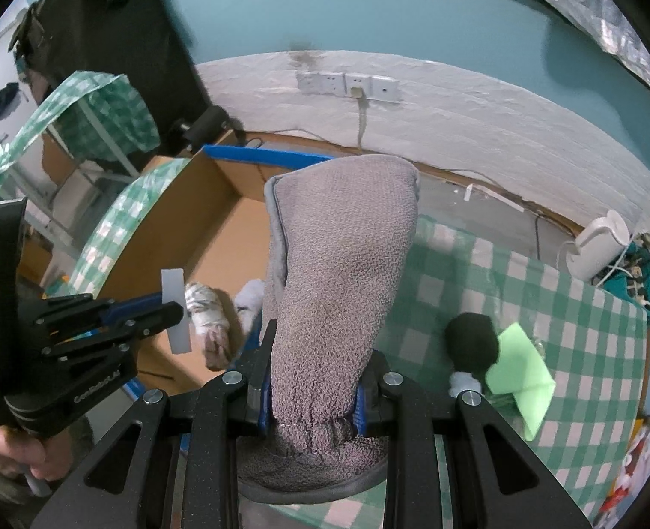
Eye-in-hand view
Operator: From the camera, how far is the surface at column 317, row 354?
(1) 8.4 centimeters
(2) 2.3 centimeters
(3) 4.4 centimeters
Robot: (1)
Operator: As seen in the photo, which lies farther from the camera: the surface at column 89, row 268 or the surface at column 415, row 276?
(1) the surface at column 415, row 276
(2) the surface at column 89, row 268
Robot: (2)
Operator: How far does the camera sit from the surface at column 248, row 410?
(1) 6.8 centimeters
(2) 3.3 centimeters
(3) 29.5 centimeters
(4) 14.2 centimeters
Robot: (1)
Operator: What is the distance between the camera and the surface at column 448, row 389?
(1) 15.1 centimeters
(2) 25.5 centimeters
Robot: (2)
